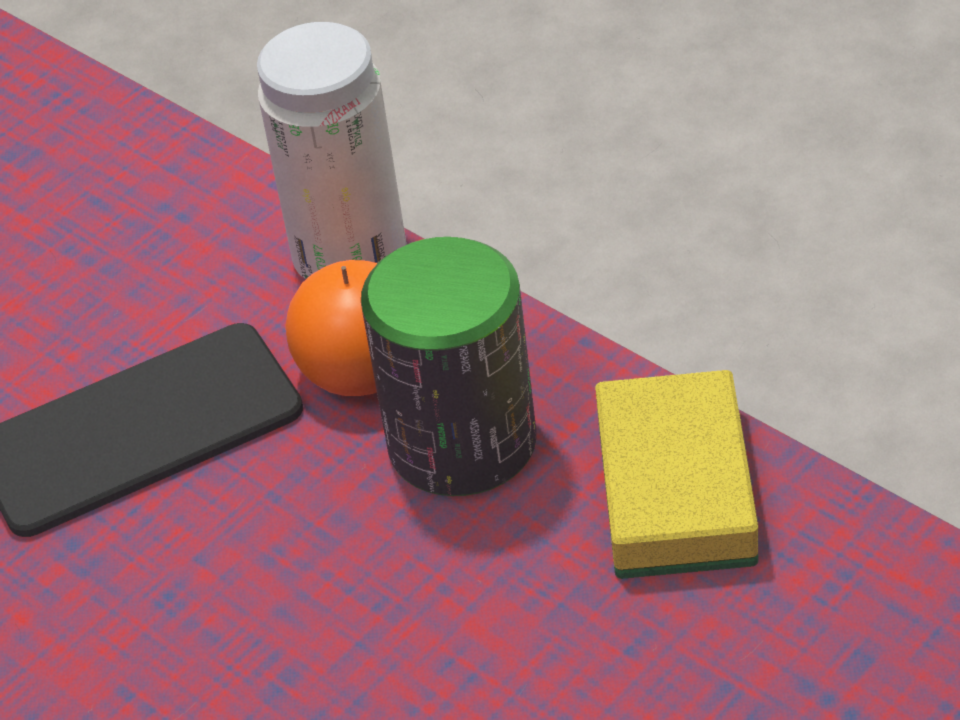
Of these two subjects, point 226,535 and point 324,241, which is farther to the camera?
point 324,241

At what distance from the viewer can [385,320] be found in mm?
1073

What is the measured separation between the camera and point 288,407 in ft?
3.877

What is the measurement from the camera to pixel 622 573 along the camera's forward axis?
3.583 ft

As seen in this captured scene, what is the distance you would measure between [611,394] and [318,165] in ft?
0.618

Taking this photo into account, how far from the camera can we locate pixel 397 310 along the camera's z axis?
107.7 centimetres

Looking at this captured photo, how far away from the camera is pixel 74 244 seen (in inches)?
50.96

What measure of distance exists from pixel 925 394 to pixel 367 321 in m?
1.037

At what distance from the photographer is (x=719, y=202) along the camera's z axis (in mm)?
2213

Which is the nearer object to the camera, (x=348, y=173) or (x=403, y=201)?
(x=348, y=173)

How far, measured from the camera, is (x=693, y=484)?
1.095m

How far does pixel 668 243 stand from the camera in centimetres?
218.0

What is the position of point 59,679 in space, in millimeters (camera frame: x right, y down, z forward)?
(-194, 147, 1086)

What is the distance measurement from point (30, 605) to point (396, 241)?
275 mm

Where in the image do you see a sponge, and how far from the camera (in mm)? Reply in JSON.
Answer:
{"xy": [676, 475], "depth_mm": 1100}

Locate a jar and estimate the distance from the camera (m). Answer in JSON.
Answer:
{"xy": [329, 146], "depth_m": 1.170}

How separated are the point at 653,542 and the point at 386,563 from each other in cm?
13.0

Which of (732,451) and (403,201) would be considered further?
(403,201)

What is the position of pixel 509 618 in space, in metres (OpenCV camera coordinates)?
(0.014, 0.119, 1.086)
